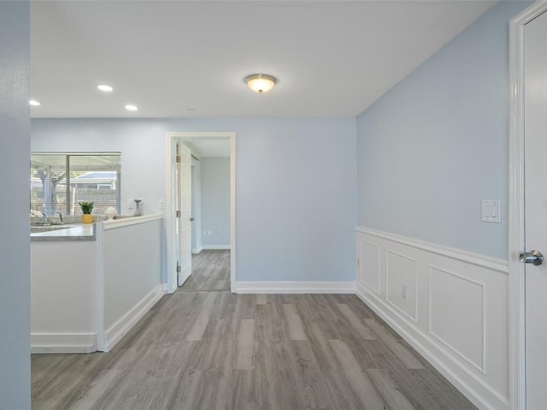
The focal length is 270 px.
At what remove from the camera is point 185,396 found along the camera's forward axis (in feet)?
5.40

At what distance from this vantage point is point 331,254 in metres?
3.55

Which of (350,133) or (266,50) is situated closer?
(266,50)

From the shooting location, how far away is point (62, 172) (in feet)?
12.0

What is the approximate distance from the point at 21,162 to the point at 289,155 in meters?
2.79

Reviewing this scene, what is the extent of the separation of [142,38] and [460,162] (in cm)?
226

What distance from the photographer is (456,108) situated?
1.79 m

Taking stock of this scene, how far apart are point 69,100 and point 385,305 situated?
3960mm

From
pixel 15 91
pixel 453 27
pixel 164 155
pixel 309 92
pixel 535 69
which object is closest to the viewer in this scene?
pixel 15 91

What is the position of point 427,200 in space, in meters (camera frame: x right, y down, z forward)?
(1.20, -0.03, 2.10)

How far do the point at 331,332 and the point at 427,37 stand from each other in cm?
244

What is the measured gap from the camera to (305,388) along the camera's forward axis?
5.65 feet

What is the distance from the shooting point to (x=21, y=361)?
3.61 feet

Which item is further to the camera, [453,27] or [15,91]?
[453,27]

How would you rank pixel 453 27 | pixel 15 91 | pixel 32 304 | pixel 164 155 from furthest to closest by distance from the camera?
pixel 164 155 > pixel 32 304 > pixel 453 27 > pixel 15 91

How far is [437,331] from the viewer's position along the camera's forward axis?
6.41 feet

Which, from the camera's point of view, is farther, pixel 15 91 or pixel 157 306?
pixel 157 306

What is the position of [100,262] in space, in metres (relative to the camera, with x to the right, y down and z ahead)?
(-1.39, 0.46, 2.11)

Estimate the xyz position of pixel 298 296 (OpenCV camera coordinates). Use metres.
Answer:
(0.31, 1.17, 3.39)

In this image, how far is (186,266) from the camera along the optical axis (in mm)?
4026

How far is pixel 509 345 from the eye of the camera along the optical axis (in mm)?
1419

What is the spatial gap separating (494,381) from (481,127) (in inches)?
57.2

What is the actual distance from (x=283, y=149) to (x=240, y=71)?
1419 mm
